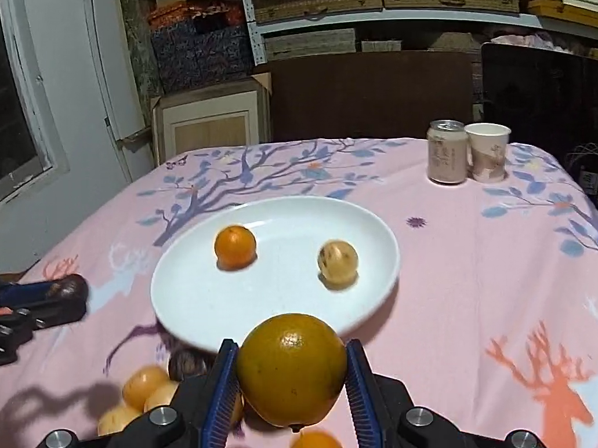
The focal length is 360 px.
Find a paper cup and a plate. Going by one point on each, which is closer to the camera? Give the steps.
Paper cup: pixel (488, 140), depth ≈ 45.4 cm
Plate: pixel (205, 305), depth ≈ 35.8 cm
Depths: 35.8 < 45.4
Answer: plate
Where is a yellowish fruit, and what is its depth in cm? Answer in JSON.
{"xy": [292, 365], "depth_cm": 10.2}
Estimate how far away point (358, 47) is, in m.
1.25
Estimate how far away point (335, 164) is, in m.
0.62
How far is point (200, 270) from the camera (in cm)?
40.5
